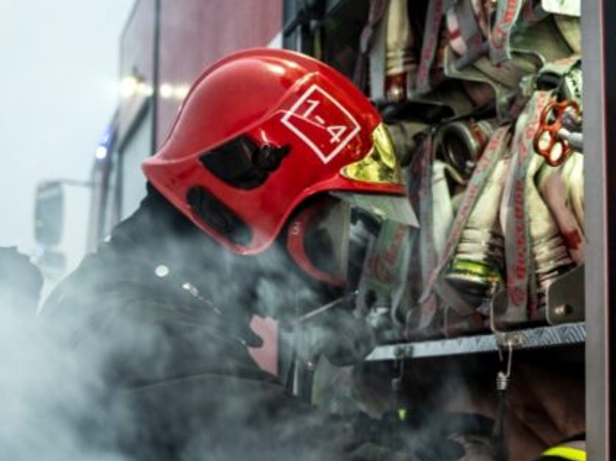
1. quick q: the red fire helmet under 0.7 meters from the cam?
A) No
B) Yes
A
2. Where along the depth axis is the hanging hook seen at (502, 403), counting from the camera?
A) 13.17 meters
B) 1.46 meters
C) 3.03 meters
D) 6.32 meters
B
3. Report the point-to-point distance between the storage shelf seen at (483, 343) and the hanging hook seen at (502, 403).
A) 0.09 meters
B) 0.04 meters
A
4. I wonder if pixel (597, 35) is further away from the camera than the equipment strap seen at (523, 210).
A) No
B) Yes
A
5. What is the distance between the red fire helmet seen at (274, 148) and the equipment strap seen at (523, 210), measured point to point?
A) 0.17 meters
B) 0.34 meters
C) 0.09 meters
B
6. Which one is less deep in the scene, the storage shelf or pixel (9, 356)?
A) pixel (9, 356)
B) the storage shelf
A
7. Is it pixel (610, 44) or pixel (209, 259) that's farther from the camera?
A) pixel (610, 44)
B) pixel (209, 259)
B
